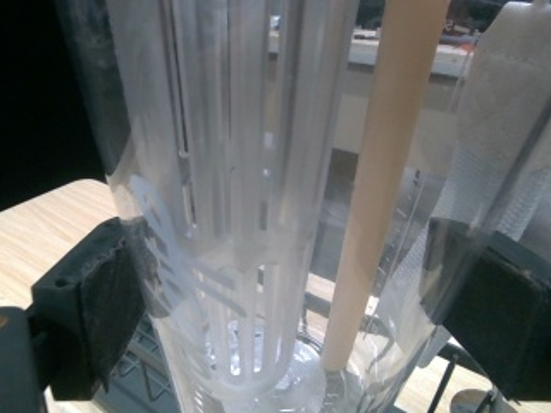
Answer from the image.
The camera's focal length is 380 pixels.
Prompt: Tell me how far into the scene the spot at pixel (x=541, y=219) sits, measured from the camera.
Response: The camera is 175.5 centimeters from the spot at pixel (x=541, y=219).

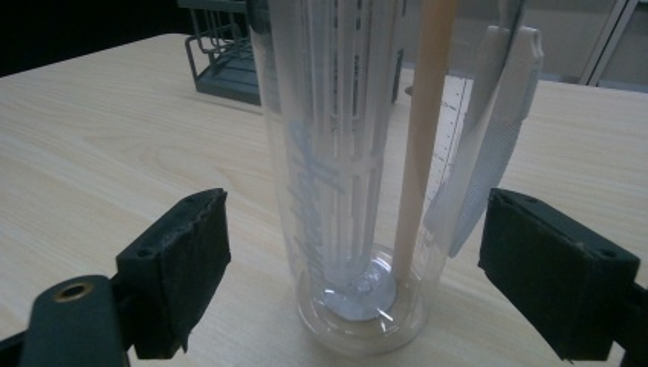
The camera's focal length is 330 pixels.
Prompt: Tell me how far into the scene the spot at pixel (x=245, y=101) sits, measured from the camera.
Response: The camera is 38.0 centimeters from the spot at pixel (x=245, y=101).

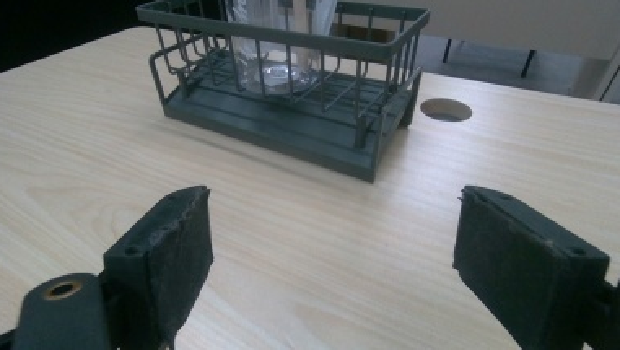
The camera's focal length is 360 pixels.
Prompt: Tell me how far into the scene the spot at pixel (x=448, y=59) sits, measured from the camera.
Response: The camera is 211.3 centimeters from the spot at pixel (x=448, y=59).

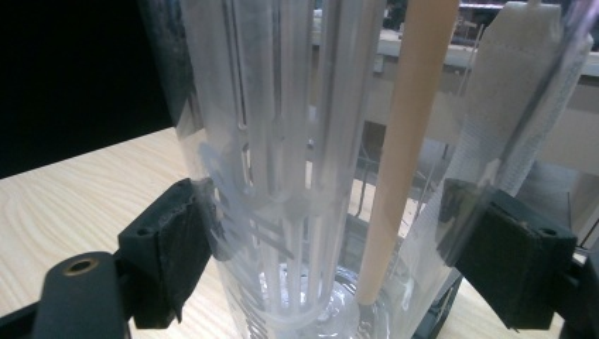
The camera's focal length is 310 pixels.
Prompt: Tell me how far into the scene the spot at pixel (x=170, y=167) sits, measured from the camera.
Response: The camera is 45.1 centimeters from the spot at pixel (x=170, y=167).

